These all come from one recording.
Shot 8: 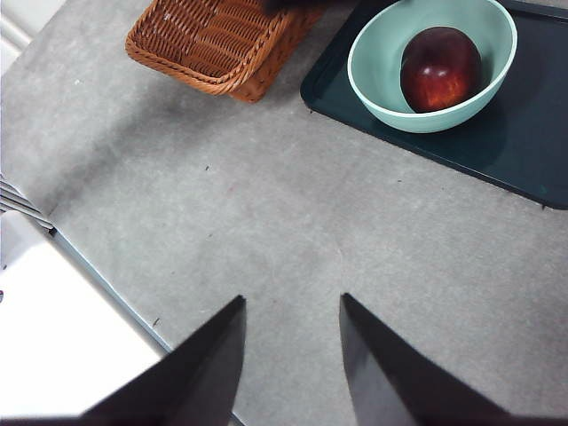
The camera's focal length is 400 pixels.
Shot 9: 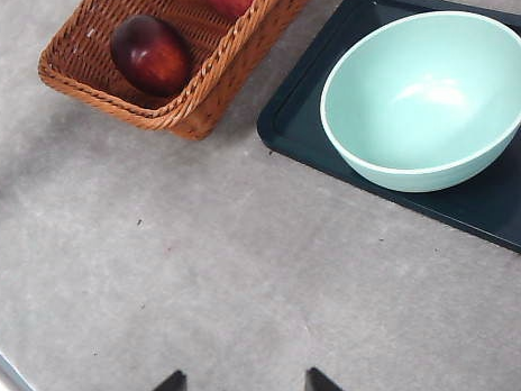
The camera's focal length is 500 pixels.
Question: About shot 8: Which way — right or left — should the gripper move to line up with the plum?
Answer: right

